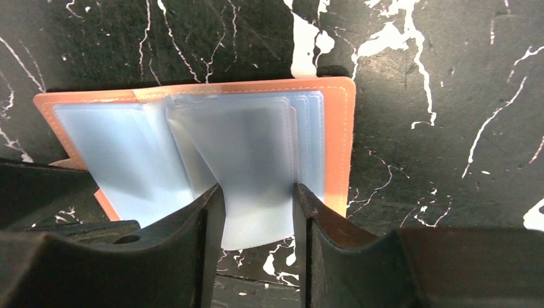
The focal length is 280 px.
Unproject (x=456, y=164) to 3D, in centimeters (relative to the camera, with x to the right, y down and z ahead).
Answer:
(9.4, 0.4, 14.1)

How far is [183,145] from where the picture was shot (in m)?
0.145

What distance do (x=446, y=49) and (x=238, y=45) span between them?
0.085 metres

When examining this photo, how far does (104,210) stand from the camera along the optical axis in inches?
7.61

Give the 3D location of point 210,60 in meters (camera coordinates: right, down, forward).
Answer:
(-0.027, -0.043, 0.123)

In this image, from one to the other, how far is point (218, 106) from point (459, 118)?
112mm

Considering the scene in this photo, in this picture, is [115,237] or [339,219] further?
[115,237]

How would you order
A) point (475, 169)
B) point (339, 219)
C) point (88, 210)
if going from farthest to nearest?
point (88, 210) → point (475, 169) → point (339, 219)

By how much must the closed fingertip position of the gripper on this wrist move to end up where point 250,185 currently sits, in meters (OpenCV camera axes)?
(-0.004, -0.001, 0.006)

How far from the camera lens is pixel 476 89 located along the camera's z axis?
118 mm

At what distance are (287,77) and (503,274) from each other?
10.7cm

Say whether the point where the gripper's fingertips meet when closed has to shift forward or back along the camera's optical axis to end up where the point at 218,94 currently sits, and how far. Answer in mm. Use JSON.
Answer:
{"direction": "back", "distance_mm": 19}

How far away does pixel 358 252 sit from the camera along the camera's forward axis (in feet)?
0.144

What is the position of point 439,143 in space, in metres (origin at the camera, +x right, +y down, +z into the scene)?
(0.082, -0.007, 0.135)

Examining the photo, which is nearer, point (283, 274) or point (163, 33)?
point (163, 33)

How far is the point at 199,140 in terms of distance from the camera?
142mm

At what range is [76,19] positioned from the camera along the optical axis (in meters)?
0.119

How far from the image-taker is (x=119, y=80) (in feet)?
0.439

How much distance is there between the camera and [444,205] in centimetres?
15.8

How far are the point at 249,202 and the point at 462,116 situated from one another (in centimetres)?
11.6

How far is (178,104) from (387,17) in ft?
0.321

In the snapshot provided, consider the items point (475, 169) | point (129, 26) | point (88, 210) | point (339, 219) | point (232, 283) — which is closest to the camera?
point (339, 219)

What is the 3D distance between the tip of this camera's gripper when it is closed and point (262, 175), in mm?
8

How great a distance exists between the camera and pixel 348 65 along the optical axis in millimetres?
118

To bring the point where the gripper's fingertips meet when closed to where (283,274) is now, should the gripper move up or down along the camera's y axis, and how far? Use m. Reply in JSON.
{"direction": "down", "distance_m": 0.073}

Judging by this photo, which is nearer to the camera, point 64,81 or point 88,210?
point 64,81

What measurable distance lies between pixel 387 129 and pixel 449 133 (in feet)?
0.094
